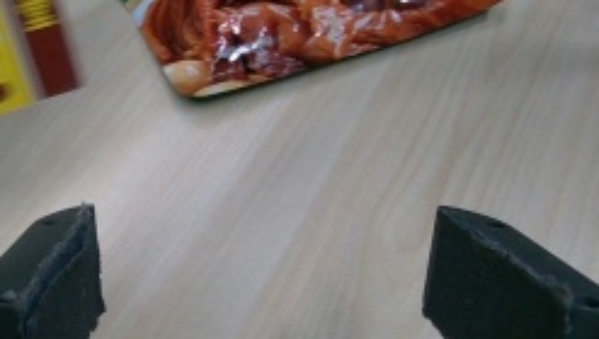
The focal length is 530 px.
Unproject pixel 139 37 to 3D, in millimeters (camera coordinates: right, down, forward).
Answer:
(-75, -61, 241)

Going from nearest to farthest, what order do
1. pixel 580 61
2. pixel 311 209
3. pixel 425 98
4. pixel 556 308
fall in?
1. pixel 556 308
2. pixel 311 209
3. pixel 425 98
4. pixel 580 61

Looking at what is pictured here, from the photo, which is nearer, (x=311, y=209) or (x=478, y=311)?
(x=478, y=311)

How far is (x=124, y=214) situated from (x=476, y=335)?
5.01 inches

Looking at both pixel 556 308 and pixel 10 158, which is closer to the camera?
pixel 556 308

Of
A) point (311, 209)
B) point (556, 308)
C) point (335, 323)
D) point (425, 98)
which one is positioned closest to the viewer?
point (556, 308)

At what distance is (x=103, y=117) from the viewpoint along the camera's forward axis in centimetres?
20.8

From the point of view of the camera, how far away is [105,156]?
0.20 metres

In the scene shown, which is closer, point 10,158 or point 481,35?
point 10,158

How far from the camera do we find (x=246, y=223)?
0.18 m

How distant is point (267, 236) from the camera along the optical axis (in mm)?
179

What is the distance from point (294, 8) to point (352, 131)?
0.07m

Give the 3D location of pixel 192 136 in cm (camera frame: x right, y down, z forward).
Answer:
(-4.2, -1.3, 20.4)

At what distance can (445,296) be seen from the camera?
100 mm

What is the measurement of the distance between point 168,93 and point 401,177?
0.328ft

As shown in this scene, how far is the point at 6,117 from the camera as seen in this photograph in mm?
204

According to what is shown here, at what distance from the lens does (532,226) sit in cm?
19.0

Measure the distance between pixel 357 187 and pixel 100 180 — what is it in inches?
3.71

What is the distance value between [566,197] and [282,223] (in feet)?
0.33

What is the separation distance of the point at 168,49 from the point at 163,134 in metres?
0.04

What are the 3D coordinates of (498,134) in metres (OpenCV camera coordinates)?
(0.075, -0.013, 0.216)

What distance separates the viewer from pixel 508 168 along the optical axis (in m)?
0.21

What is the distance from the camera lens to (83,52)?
0.23 metres
